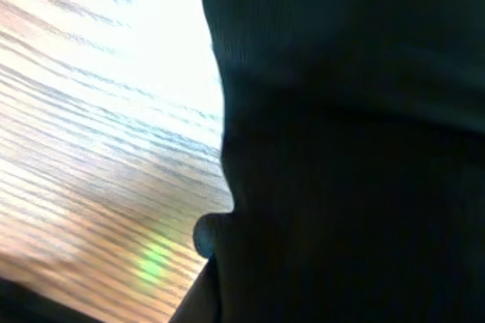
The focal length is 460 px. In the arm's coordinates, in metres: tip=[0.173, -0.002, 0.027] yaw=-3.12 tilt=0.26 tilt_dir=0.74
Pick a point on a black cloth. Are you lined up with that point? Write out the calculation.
Black cloth: at (449, 0)
Going straight down, the gripper lands at: (272, 169)
Offset right in the image ~ 0.034 m
Offset up in the image ~ 0.047 m
Image right, in the arm's axes = (cos(yaw), sin(yaw)) = (cos(-3.12), sin(-3.12)) = (-1.000, -0.022)
Image up, in the arm's axes = (-sin(yaw), cos(yaw)) = (0.022, -1.000)
Move = offset right * image right + offset up * image up = 0.034 * (-1.000, -0.022) + 0.047 * (0.022, -1.000) = (-0.033, -0.048) m
Target = tip + move = (0.173, -0.002) + (-0.033, -0.048) = (0.140, -0.050) m
Length of the move = sqrt((-0.033)**2 + (-0.048)**2) = 0.058 m
Lined up (within 0.02 m)? 0.058 >= 0.02, so no
